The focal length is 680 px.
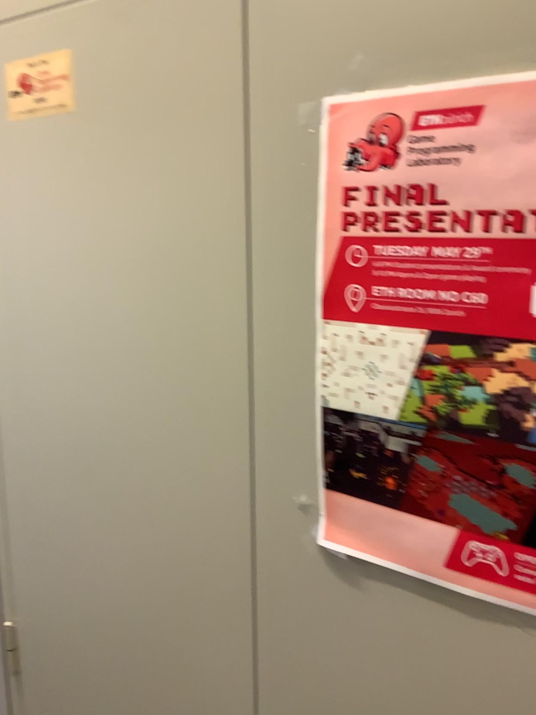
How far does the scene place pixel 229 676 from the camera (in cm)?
80

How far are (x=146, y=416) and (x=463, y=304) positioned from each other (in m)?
0.41

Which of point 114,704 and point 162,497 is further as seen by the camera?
point 114,704

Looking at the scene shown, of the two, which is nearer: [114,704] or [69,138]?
[69,138]

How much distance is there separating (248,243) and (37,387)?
0.42 m

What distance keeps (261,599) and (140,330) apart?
33cm

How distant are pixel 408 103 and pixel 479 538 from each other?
1.19 ft

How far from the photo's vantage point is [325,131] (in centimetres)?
60

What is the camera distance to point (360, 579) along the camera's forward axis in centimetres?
66

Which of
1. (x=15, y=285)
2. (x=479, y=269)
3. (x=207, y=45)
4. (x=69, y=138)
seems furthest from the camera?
(x=15, y=285)

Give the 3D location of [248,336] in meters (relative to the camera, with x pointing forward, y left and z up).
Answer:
(0.69, 0.02, 0.02)

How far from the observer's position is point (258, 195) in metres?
0.65

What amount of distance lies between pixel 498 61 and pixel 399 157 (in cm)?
10

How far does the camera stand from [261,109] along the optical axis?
0.63 m

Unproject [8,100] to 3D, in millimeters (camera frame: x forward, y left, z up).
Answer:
(854, 330, 328)

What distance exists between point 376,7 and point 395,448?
373mm

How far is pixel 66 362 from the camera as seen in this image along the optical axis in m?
0.88

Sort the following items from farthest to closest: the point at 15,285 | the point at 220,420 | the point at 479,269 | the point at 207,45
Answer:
the point at 15,285, the point at 220,420, the point at 207,45, the point at 479,269

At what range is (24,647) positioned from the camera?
1070mm

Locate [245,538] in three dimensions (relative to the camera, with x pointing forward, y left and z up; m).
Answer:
(0.75, 0.02, -0.20)

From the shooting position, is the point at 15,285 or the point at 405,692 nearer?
the point at 405,692

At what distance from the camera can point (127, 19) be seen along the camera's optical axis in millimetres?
714

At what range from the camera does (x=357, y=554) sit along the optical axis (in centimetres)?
65
